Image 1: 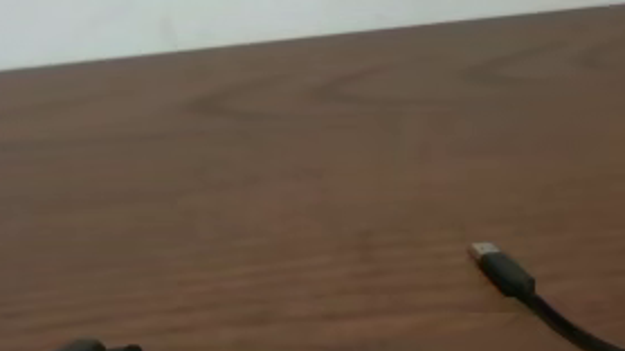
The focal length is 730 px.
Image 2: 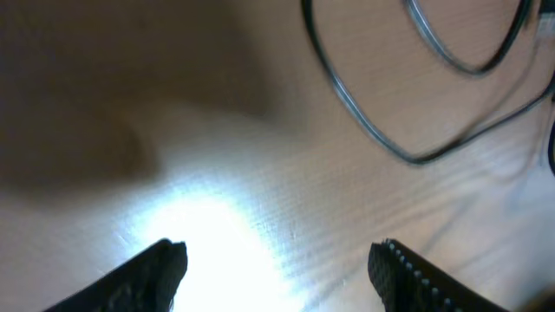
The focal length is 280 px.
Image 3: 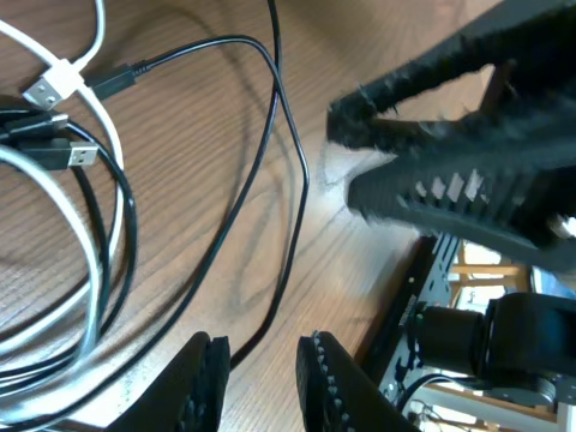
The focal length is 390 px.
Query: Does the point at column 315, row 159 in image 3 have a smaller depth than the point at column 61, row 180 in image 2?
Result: no
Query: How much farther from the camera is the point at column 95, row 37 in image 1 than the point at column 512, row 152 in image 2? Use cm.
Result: 36.4 centimeters
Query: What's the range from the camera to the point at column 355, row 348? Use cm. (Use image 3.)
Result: around 38.3 centimeters
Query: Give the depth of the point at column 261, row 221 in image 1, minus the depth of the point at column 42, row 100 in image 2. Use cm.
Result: 31.5 centimeters
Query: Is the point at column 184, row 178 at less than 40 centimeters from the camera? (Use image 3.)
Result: yes
